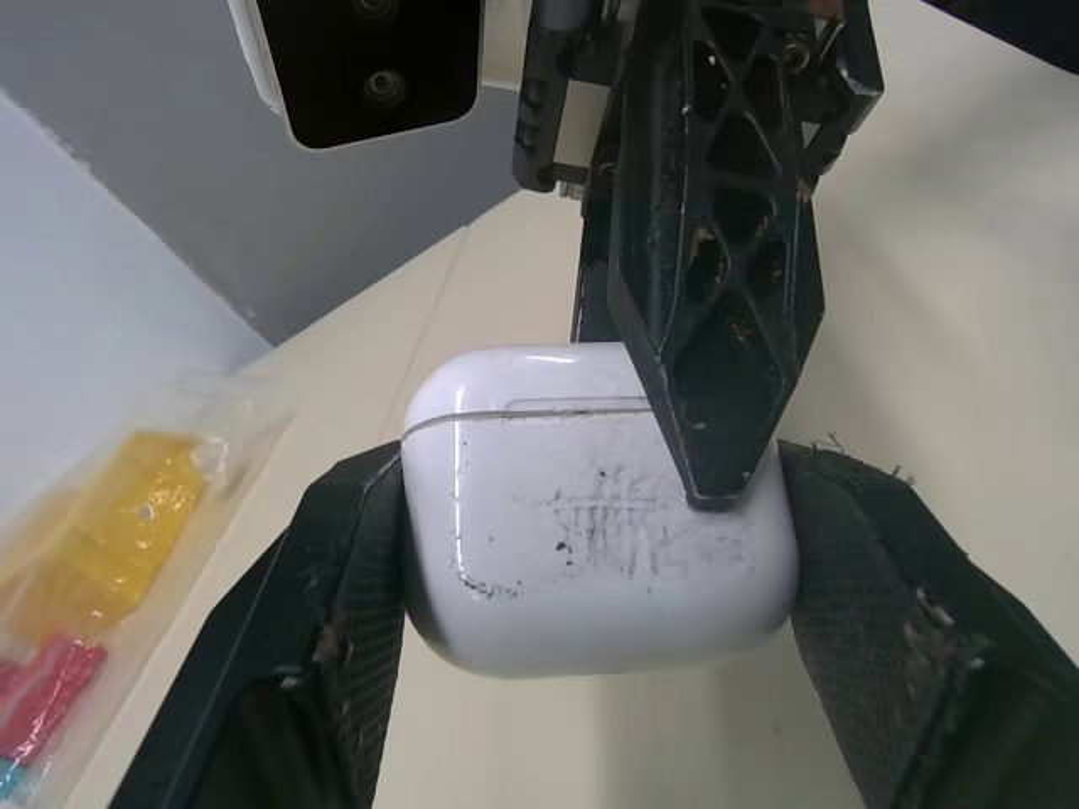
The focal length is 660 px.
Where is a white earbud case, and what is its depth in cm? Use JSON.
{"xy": [597, 504], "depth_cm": 8.0}
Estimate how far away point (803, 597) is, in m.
0.09
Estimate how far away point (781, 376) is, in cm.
7.9
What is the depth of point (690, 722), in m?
0.16
